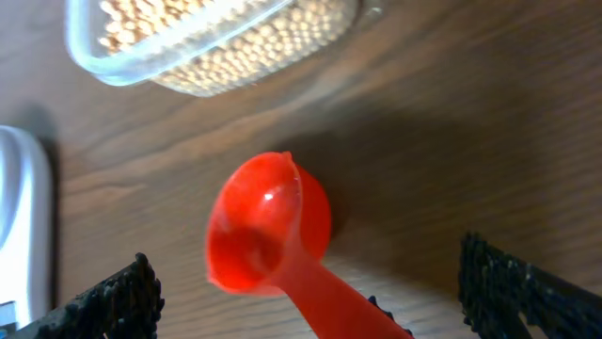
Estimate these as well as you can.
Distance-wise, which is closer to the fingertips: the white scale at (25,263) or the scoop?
the scoop
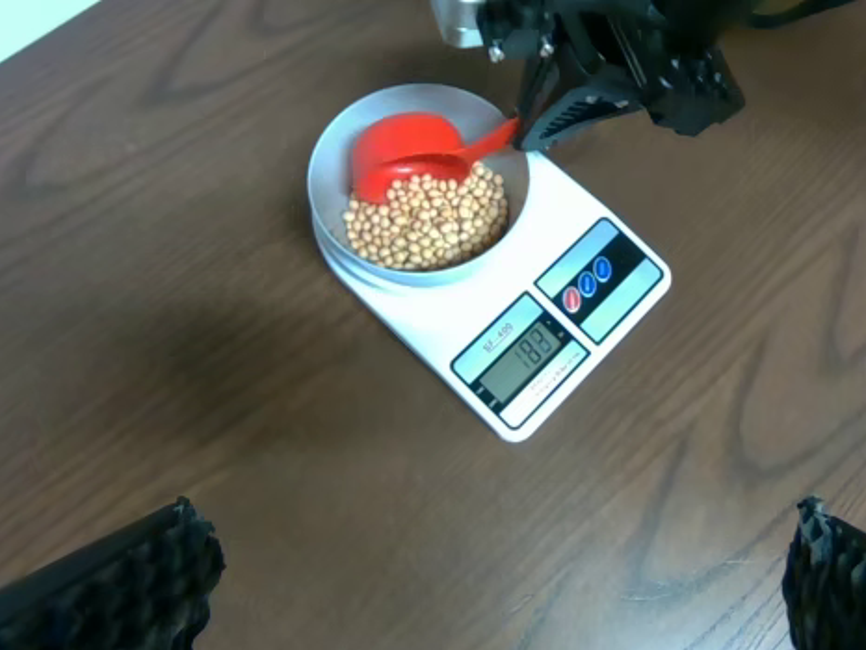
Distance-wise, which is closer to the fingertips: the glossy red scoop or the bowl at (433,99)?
the glossy red scoop
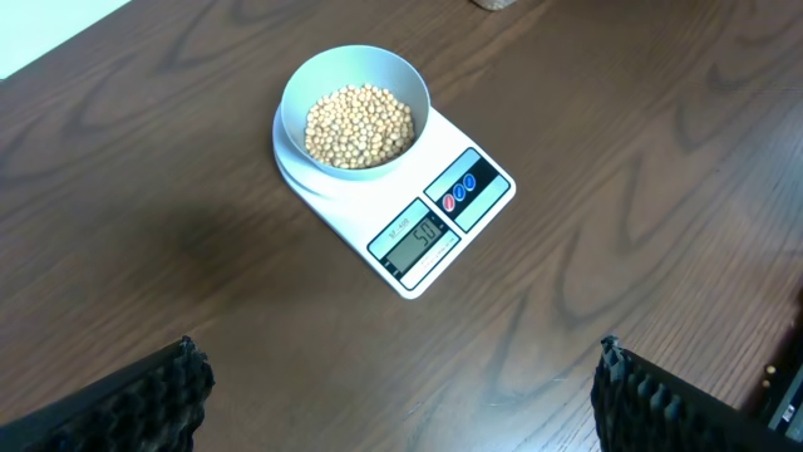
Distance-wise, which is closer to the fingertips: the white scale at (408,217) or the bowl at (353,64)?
the white scale
